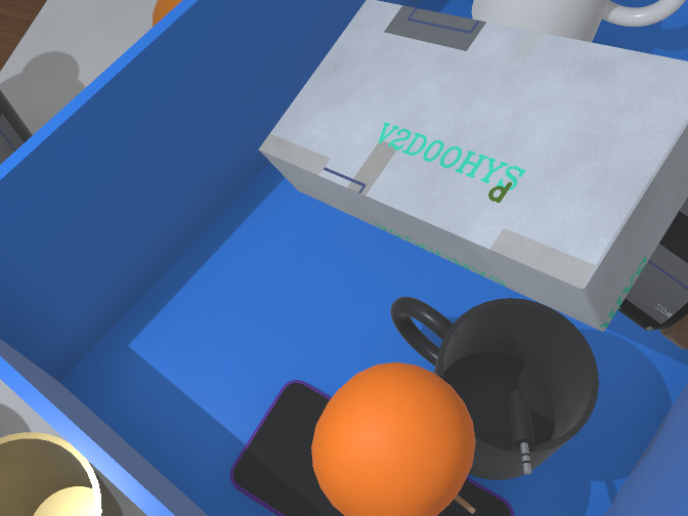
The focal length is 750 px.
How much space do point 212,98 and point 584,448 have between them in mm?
281

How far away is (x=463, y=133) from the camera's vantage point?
0.308 meters

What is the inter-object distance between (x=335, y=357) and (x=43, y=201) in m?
0.190

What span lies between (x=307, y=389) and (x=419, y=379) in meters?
0.129

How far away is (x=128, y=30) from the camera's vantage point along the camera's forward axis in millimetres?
563

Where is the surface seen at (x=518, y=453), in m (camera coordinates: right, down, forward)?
(0.079, 0.089, 0.344)

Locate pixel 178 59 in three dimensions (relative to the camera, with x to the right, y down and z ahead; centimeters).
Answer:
(-8.0, -9.6, 36.2)

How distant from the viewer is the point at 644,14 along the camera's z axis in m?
0.411

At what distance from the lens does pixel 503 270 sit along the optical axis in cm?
29.1

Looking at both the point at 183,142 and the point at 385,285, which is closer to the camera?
the point at 183,142

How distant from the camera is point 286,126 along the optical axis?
36.0 centimetres

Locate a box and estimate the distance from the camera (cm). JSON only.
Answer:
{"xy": [505, 148], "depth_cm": 29.4}

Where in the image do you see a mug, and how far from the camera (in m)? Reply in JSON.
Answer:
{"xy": [504, 363], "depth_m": 0.438}

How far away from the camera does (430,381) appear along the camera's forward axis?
318 millimetres

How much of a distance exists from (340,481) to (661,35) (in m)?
0.346

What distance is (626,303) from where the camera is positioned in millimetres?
352

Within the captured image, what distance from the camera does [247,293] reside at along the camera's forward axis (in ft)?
1.529
